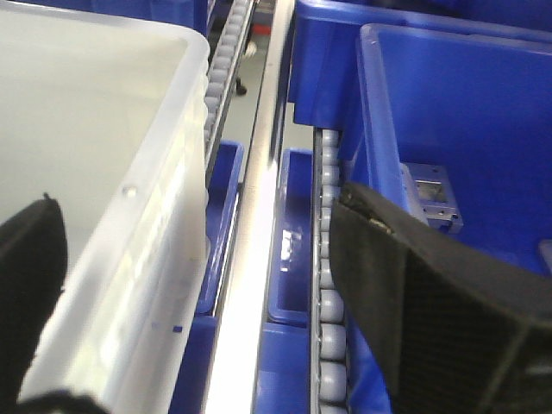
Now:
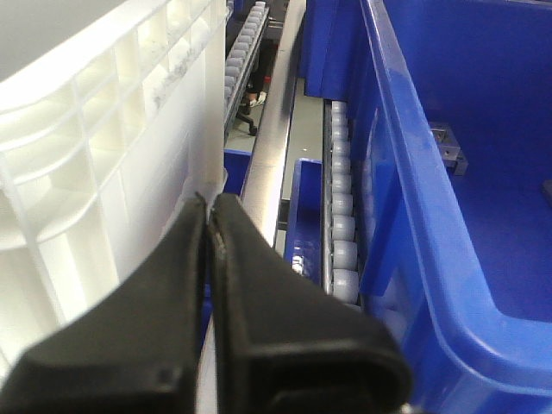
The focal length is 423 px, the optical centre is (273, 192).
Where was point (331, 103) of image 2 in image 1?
[322, 132]
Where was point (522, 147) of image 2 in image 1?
[520, 190]
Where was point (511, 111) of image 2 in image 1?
[512, 154]
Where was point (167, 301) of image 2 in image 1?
on the gripper
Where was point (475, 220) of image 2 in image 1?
hidden
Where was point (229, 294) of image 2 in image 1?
on the gripper
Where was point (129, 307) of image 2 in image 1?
on the gripper
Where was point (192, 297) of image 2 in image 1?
on the gripper
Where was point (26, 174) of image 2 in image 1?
out of view
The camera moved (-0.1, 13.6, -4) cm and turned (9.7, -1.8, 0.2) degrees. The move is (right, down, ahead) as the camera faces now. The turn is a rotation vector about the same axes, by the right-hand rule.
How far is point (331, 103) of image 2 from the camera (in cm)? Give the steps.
In image 1: (322, 132)
Lens distortion: small
Corrected for the turn = (322, 132) rotated by (-9.7, 1.8, -0.2) degrees = (335, 204)
Parallax in y = 204 - 103 = 101 px
Pixels from centre = 204 - 192 = 12 px
Depth = (focal length * move down - pixels from centre * move ahead) / parallax = (423 * 13.6 - 12 * (-4)) / 101 = (5752.8 - (-48)) / 101 = 5800.8 / 101 = 57.4 cm
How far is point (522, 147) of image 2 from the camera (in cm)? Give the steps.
In image 1: (520, 190)
Lens distortion: small
Corrected for the turn = (520, 190) rotated by (-9.7, 1.8, -0.2) degrees = (542, 262)
Parallax in y = 262 - 147 = 115 px
Pixels from centre = 262 - 192 = 70 px
Depth = (focal length * move down - pixels from centre * move ahead) / parallax = (423 * 13.6 - 70 * (-4)) / 115 = (5752.8 - (-280)) / 115 = 6032.8 / 115 = 52.5 cm
